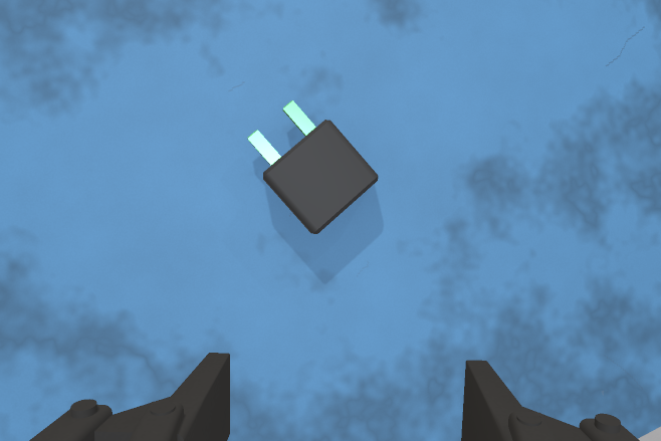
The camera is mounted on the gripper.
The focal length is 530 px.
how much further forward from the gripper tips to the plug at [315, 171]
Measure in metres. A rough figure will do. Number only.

0.12

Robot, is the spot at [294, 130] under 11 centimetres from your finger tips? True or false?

false

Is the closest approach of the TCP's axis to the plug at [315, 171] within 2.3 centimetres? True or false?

false

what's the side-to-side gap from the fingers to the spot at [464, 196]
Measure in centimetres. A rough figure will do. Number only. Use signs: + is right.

6

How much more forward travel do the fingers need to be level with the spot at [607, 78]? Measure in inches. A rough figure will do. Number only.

7

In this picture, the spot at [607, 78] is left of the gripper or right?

right

